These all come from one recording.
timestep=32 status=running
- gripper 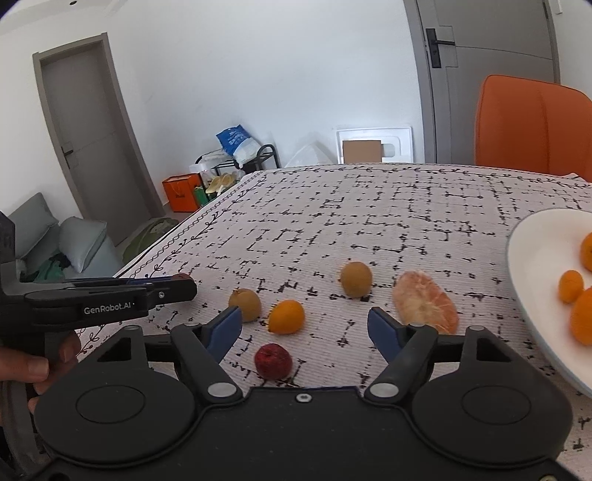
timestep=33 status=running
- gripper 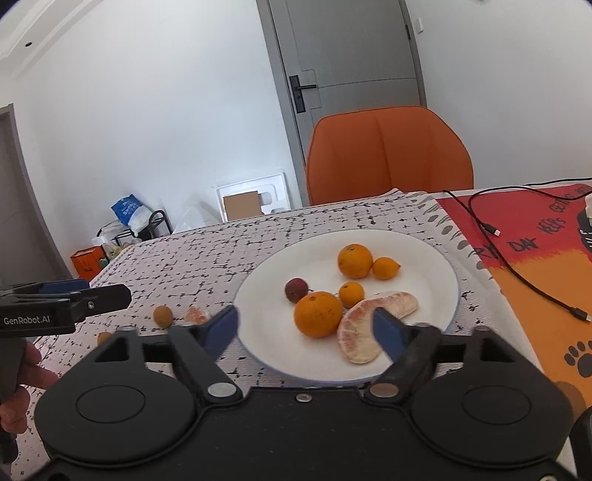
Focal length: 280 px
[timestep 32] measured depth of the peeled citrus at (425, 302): 0.170 m
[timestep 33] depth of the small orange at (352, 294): 0.249 m
